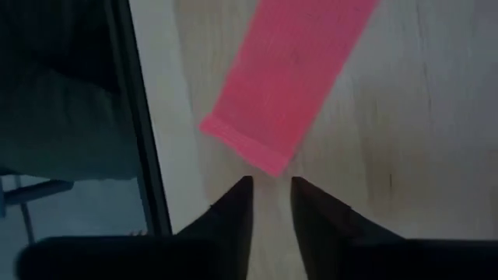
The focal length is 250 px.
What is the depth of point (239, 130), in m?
0.13
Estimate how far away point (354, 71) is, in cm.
10.3
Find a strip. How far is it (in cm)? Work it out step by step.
Location: (305, 31)
Opposite edges: (242, 43), (329, 90)
Apparent size = √((329 − 242)² + (90 − 43)²) = 99 px
Real size ≈ 4.7 cm
Depth = focal length × real size / apparent size = 250 × 4.7 / 99 = 11.9 cm
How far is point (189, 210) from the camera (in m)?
0.14
